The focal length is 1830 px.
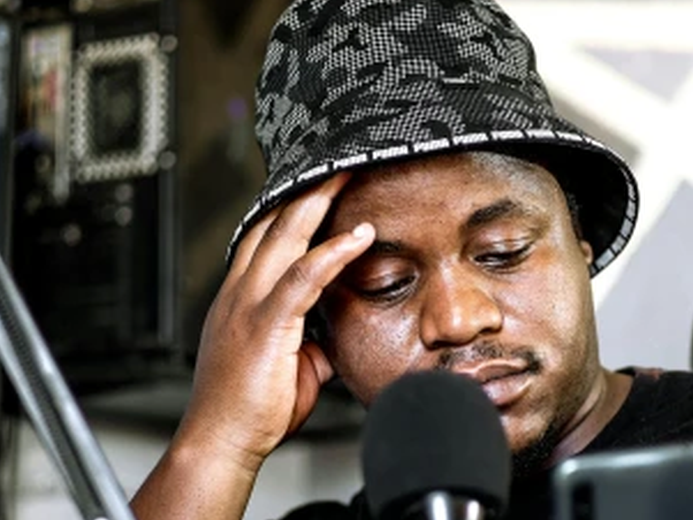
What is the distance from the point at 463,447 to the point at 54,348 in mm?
1470

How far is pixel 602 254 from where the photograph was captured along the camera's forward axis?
5.12 ft

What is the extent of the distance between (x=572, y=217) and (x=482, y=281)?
0.52ft

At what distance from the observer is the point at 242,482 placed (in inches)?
51.7

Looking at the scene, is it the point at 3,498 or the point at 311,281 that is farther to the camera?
the point at 3,498

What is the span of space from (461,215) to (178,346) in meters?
0.87

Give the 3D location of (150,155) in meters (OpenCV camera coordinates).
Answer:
(-0.23, -0.12, 2.20)

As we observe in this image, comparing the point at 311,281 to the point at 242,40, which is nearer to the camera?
the point at 311,281

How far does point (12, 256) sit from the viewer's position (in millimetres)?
2178

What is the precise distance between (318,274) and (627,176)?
298 mm

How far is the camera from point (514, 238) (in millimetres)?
1349

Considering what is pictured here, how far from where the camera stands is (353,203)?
138 centimetres

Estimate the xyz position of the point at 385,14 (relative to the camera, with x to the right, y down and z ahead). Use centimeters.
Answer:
(3, -19, 143)

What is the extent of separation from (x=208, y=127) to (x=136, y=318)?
10.0 inches

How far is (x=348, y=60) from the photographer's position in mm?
1416

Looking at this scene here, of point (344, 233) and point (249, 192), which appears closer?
point (344, 233)

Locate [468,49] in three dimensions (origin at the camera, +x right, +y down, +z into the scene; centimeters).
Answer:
(9, -16, 141)

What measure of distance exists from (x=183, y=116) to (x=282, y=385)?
3.07ft

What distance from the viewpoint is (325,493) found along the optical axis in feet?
8.94

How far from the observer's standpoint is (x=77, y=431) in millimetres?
873

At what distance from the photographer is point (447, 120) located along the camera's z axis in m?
1.34
